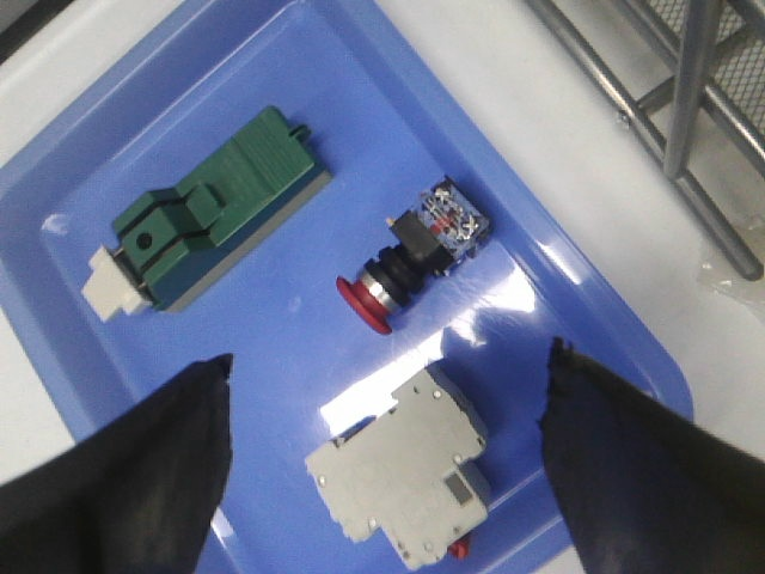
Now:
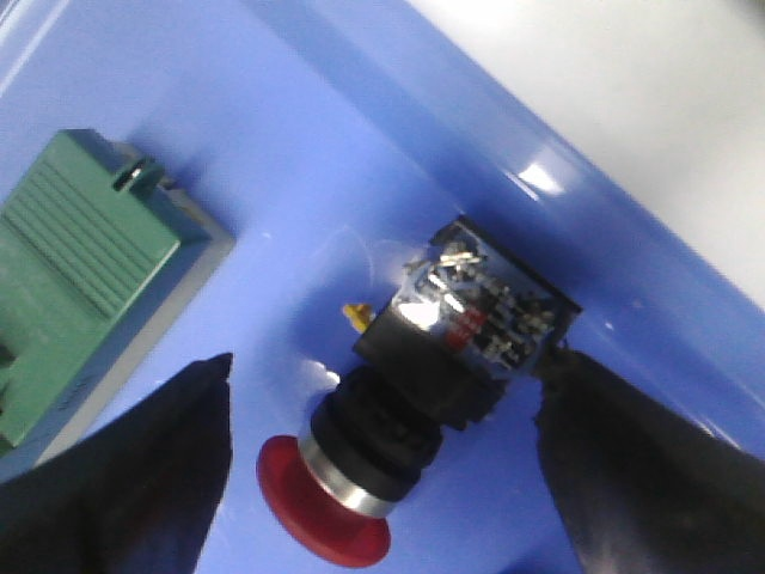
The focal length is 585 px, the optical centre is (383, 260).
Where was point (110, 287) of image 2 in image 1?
[277, 179]
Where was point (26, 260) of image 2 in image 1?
[238, 161]
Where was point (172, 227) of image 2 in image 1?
[311, 156]
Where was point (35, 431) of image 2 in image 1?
[224, 243]
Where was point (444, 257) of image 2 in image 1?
[436, 193]
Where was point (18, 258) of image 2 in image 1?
[234, 160]
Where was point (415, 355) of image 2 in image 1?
[415, 232]
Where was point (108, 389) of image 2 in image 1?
[252, 240]
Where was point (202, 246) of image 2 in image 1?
[323, 171]
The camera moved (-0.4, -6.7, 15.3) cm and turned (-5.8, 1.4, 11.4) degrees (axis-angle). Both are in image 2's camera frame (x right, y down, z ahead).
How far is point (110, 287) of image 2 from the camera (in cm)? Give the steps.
Same point in image 1: (277, 179)
Lens distortion: small
With the camera's turn undone = (277, 179) rotated by (5.8, -1.4, -11.4) degrees = (240, 142)
Disparity in y = 142 - 287 = -145 px
Pixels from centre = 142 - 260 = -118 px
Depth = (focal length × move down - pixels from centre × move ahead) / disparity = (585 × (-6.7) - (-118) × 15.3) / (-145) = (-3919.5 - (-1805.4)) / (-145) = -2114.1 / (-145) = 14.6 cm
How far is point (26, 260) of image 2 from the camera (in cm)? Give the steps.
Same point in image 1: (238, 161)
Lens distortion: small
With the camera's turn undone = (238, 161) rotated by (5.8, -1.4, -11.4) degrees = (197, 132)
Disparity in x = 197 - 26 = 171 px
Pixels from centre = 197 - 383 = -186 px
Depth = (focal length × move right - pixels from centre × move ahead) / disparity = (585 × (-0.4) - (-186) × 15.3) / 171 = (-234 - (-2845.8)) / 171 = 2611.8 / 171 = 15.3 cm
